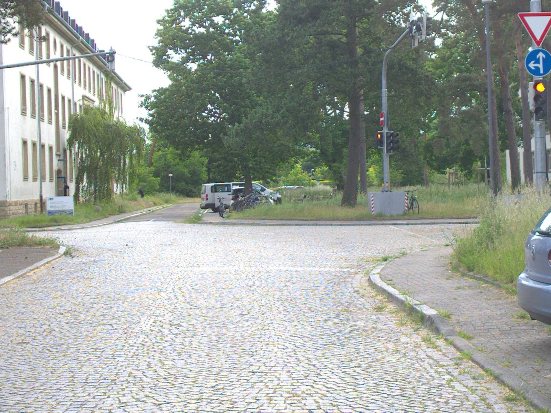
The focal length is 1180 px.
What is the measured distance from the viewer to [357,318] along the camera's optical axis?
13639 mm

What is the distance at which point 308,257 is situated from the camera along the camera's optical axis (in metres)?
24.8

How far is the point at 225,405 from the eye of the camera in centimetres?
828

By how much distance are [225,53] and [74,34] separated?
16.3m

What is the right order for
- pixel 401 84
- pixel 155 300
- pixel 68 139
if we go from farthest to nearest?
pixel 68 139 > pixel 401 84 > pixel 155 300

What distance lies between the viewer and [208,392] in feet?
28.7

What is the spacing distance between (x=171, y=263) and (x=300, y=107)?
90.8 ft

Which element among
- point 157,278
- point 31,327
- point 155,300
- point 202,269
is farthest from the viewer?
point 202,269

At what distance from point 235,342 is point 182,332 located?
1199 millimetres

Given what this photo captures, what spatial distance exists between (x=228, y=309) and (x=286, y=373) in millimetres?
5142

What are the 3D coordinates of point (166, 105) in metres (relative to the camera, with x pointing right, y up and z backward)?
(-6.17, 5.65, -66.71)

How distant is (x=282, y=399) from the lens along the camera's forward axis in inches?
331

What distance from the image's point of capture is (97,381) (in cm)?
938

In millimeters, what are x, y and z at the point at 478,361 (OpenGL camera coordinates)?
(1785, -1348, -10356)

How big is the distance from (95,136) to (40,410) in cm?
6837

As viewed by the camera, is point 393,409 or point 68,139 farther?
point 68,139

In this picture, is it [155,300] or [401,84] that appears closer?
[155,300]

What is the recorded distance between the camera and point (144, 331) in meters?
12.7

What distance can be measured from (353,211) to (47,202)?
24.2 m

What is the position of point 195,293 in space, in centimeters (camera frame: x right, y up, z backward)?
(-114, -123, -1685)

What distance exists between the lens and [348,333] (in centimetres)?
1230

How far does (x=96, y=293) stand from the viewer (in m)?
17.5

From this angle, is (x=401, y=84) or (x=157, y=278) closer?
(x=157, y=278)
